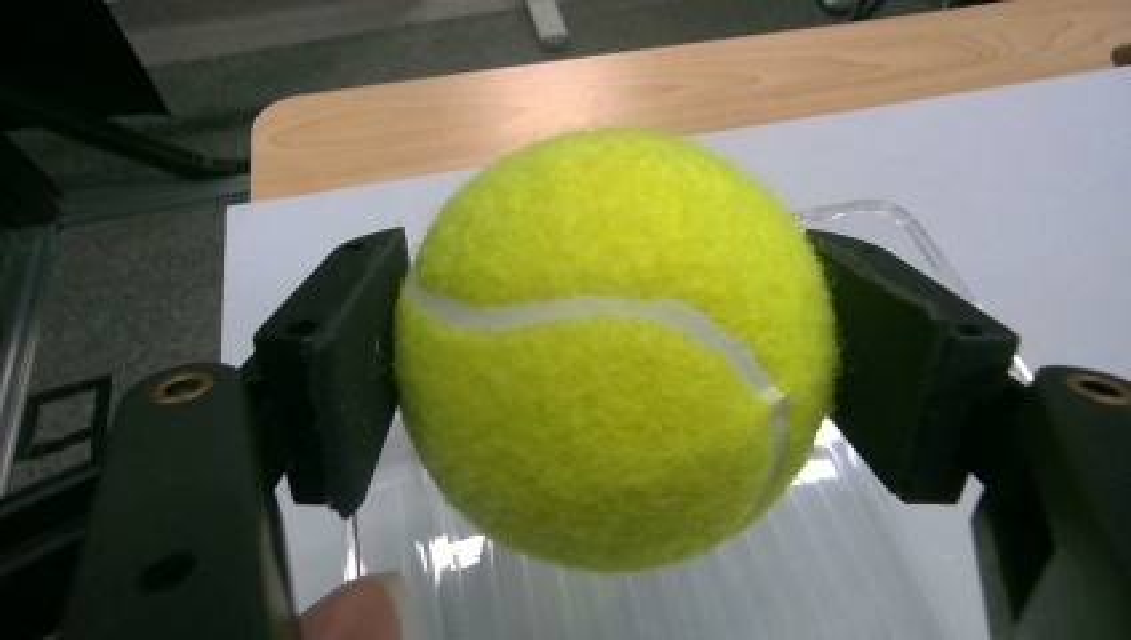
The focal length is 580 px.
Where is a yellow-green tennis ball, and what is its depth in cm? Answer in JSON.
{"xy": [617, 350], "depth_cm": 7.4}
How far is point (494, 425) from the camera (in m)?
0.080
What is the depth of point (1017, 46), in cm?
38.0
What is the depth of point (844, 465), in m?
0.203
